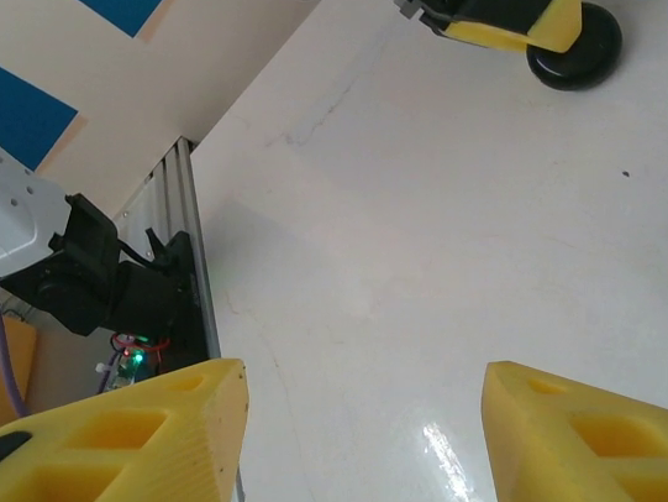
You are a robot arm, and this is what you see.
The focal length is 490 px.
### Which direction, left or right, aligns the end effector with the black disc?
right

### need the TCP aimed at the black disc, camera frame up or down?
up

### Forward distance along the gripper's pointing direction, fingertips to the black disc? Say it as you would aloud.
twenty centimetres

